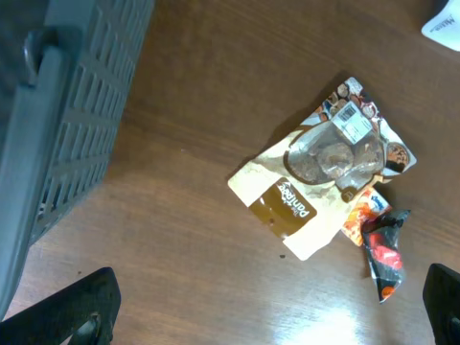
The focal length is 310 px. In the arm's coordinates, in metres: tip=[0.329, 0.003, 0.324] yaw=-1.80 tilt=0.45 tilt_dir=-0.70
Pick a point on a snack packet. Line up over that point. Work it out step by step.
Snack packet: at (380, 228)
Spot straight below the gripper: (221, 182)
Gap right in the image ~ 0.222 m
Gap up in the image ~ -0.065 m
Image right, in the arm's axes = (cos(yaw), sin(yaw)) = (cos(-1.80), sin(-1.80)) = (-0.227, -0.974)
Image up, in the arm's axes = (-sin(yaw), cos(yaw)) = (0.974, -0.227)
Move = gap right * image right + gap up * image up = 0.222 * (-0.227, -0.974) + (-0.065) * (0.974, -0.227) = (-0.114, -0.201) m
New position = tip + move = (0.329, 0.003) + (-0.114, -0.201) = (0.215, -0.198) m
Distance to move = sqrt((-0.114)**2 + (-0.201)**2) = 0.231 m
Lined up before moving (within 0.02 m)? 0.231 >= 0.02, so no
